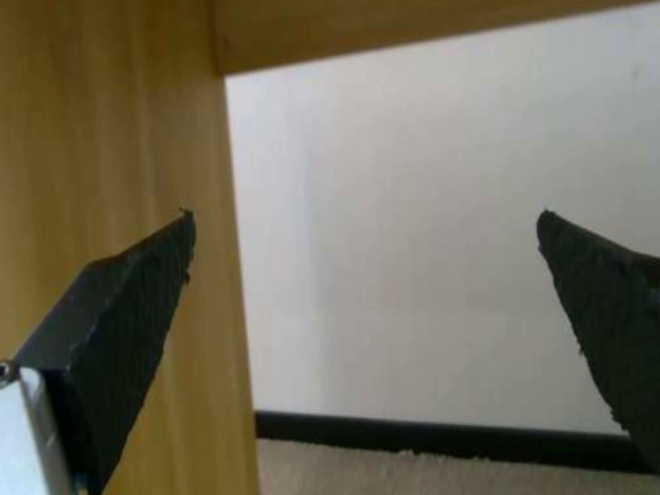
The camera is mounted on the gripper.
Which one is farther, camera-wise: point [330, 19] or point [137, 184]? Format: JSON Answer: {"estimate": "point [330, 19]"}
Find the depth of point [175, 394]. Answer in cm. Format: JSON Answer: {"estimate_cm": 45.6}
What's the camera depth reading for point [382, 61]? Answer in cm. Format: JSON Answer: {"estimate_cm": 74.3}
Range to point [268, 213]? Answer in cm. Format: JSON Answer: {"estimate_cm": 85.5}
